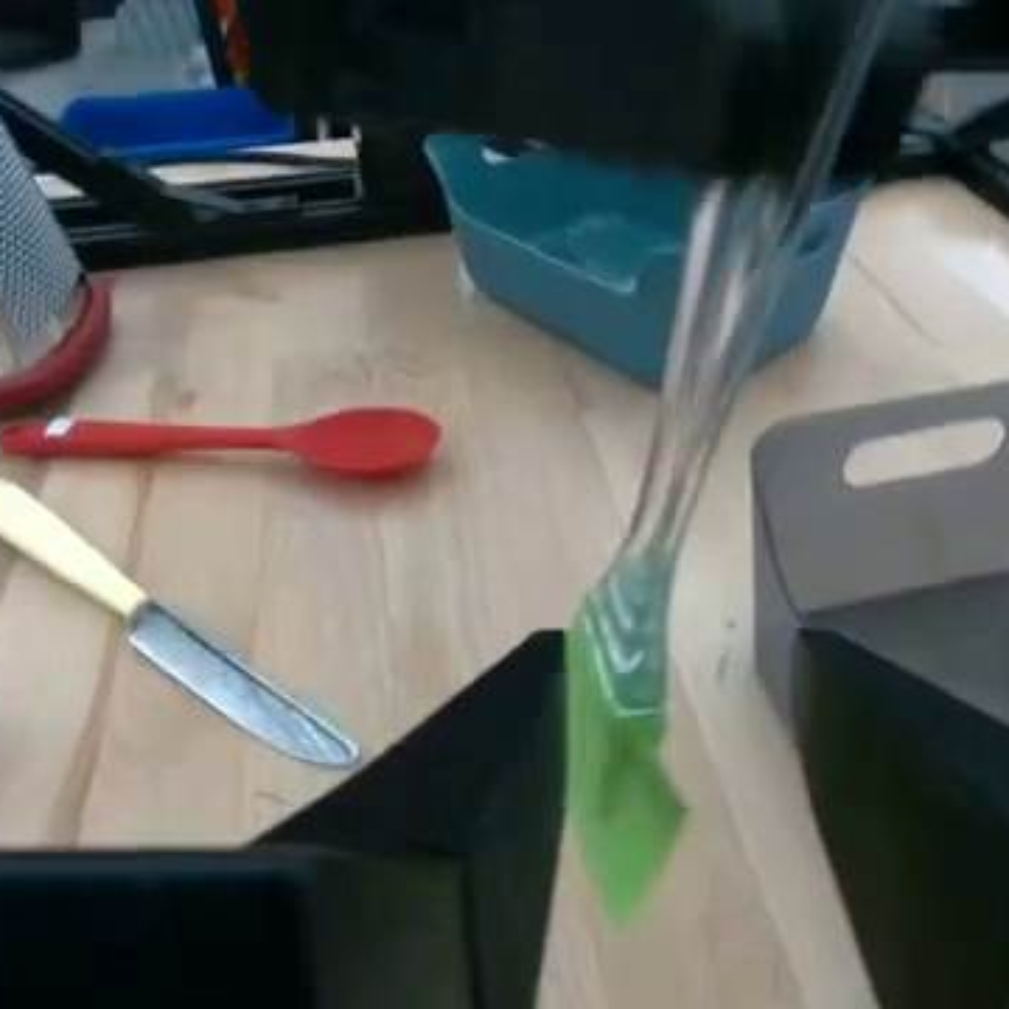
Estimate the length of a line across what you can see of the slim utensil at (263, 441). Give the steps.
True size ~ 19.5 cm
Edges: (1, 441), (438, 441)
Size in the image = 438 - 1 = 437 px
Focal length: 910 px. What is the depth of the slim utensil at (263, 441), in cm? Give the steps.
Distance = focal length * true size / size in the image = 910 * 19.5 / 437 = 40.6 cm
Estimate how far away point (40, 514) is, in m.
0.35
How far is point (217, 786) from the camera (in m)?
0.27
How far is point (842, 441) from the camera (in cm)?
27.9
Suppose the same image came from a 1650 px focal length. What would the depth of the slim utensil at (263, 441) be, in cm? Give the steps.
Distance = focal length * true size / size in the image = 1650 * 19.5 / 437 = 73.6 cm
